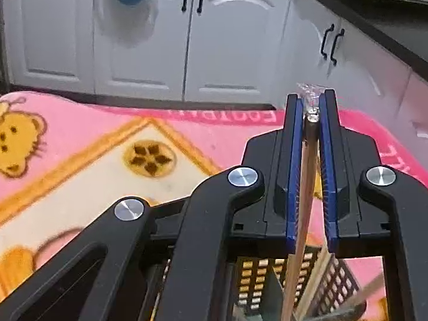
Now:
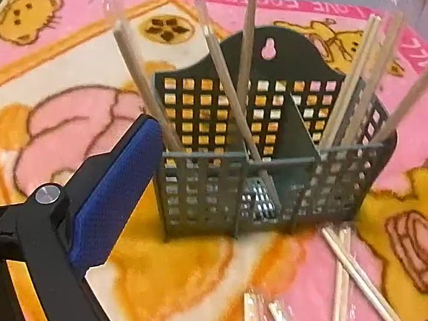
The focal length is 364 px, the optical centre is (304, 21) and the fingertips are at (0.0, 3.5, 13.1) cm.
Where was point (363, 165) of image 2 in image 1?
out of view
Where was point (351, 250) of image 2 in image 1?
out of view
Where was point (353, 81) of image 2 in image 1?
[326, 258]
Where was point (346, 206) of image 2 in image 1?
out of view
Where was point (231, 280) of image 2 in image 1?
out of view
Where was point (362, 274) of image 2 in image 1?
out of view
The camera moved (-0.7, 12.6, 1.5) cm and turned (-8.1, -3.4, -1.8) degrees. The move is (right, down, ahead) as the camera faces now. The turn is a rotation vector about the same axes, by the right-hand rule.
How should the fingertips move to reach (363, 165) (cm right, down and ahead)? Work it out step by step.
Match in image 1: out of view, so can't triangulate
Depth ≈ 26.5 cm
Right of the camera ≈ 4.6 cm
Down from the camera ≈ 11.2 cm
From the fingertips = (right, down, depth) − fingertips = (4.6, 11.2, 26.5) − (0.0, 3.5, 13.1) = (4.6, 7.7, 13.4) cm
Between the fingers? no
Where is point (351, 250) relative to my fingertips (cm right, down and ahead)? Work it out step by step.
Match in image 1: out of view, so can't triangulate
Depth ≈ 27.3 cm
Right of the camera ≈ 4.1 cm
Down from the camera ≈ 20.2 cm
From the fingertips = (right, down, depth) − fingertips = (4.1, 20.2, 27.3) − (0.0, 3.5, 13.1) = (4.1, 16.7, 14.2) cm
Between the fingers? no
